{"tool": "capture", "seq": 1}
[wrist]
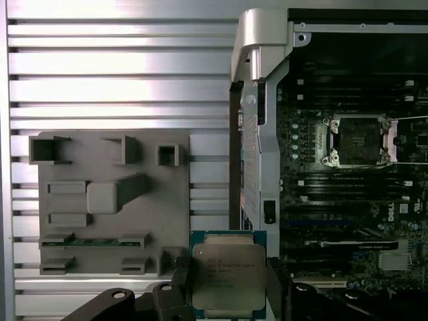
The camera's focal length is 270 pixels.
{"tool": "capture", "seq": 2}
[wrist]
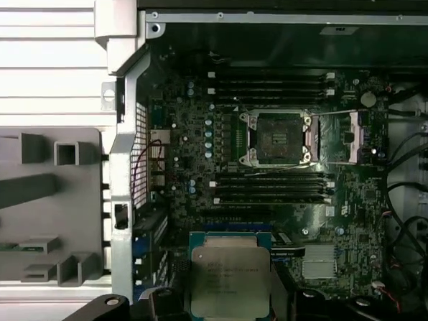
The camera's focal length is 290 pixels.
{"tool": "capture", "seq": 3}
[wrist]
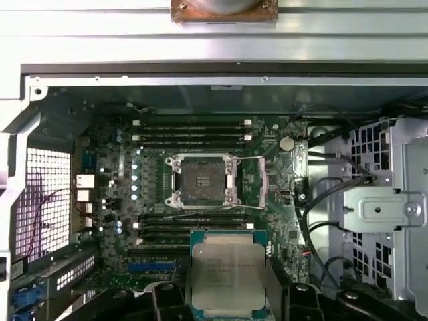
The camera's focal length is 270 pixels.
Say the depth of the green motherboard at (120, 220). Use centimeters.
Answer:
35.9 centimeters.
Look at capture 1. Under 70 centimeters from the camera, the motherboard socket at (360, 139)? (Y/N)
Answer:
Y.
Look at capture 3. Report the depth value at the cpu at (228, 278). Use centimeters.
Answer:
15.2 centimeters.
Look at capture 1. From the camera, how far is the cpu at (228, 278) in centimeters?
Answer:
15.1 centimeters.
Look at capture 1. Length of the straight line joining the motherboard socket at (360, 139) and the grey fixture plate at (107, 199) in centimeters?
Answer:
33.4 centimeters.
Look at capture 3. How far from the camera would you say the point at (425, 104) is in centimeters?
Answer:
26.9 centimeters.
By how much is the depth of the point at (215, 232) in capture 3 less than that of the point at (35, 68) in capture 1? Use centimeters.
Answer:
22.4 centimeters.
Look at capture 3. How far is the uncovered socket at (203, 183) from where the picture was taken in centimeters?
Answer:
36.0 centimeters.
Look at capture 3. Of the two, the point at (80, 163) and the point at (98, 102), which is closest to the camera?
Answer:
The point at (98, 102).
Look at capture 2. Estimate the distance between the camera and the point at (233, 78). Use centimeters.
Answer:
36.2 centimeters.
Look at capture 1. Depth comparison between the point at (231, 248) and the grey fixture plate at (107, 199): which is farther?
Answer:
The grey fixture plate at (107, 199).
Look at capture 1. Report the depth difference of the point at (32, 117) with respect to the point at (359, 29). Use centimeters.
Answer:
17.0 centimeters.
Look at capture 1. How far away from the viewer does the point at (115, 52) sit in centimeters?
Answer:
38.3 centimeters.
